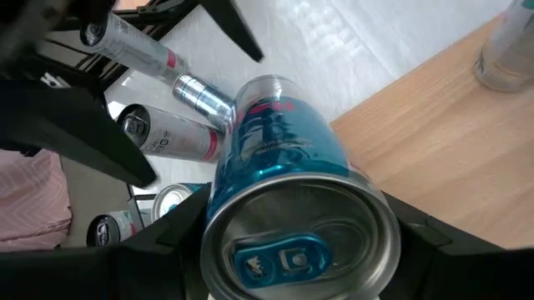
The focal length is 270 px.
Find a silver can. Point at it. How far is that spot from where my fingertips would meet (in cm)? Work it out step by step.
Where the fingertips would meet: at (291, 196), depth ~ 10.9 cm
Silver can: at (113, 38), depth ~ 39.7 cm
Forward = object depth - fingertip depth = 39.7 - 10.9 = 28.8 cm
Right of the fingertips ~ -23.4 cm
Down from the fingertips ~ -18.3 cm
Distance = sqrt(forward**2 + right**2 + down**2) = sqrt(28.8**2 + (-23.4)**2 + (-18.3)**2) = 41.4 cm
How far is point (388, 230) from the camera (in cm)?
6.9
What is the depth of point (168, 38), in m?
0.53
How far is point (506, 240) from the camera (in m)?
0.24
